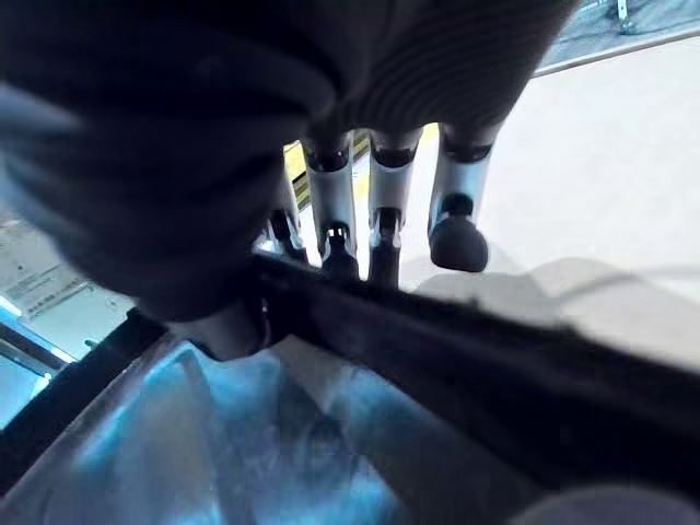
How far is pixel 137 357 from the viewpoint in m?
0.166

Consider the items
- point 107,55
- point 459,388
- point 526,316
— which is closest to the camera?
point 107,55

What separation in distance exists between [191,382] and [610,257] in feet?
0.694

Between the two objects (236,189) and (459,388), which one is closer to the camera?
(236,189)

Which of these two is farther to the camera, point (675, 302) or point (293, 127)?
point (675, 302)

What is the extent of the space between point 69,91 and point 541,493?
11.1 centimetres

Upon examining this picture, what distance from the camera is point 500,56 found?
6.8 centimetres

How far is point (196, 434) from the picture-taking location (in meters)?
0.145

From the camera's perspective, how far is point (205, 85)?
4.7 cm

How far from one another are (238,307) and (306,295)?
19 mm

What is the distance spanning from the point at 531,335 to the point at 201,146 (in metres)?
0.083

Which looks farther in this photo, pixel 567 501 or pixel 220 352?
pixel 220 352

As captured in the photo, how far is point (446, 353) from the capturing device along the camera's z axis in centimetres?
8.8

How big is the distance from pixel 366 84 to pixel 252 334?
72mm

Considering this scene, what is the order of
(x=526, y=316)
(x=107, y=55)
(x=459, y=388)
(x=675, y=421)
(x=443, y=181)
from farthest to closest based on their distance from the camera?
(x=526, y=316)
(x=443, y=181)
(x=459, y=388)
(x=675, y=421)
(x=107, y=55)

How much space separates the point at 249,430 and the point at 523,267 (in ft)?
0.529

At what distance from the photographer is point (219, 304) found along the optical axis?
0.279 ft

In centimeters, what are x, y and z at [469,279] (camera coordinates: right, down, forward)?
(8.0, 0.0, 20.5)

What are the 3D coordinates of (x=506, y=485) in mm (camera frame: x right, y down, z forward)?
(39, 46, 78)

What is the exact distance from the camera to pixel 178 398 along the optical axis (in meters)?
0.176

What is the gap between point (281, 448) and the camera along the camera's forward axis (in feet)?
0.371

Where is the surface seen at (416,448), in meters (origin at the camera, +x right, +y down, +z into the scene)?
(0.022, 0.044, 0.091)

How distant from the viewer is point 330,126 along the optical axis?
0.080m
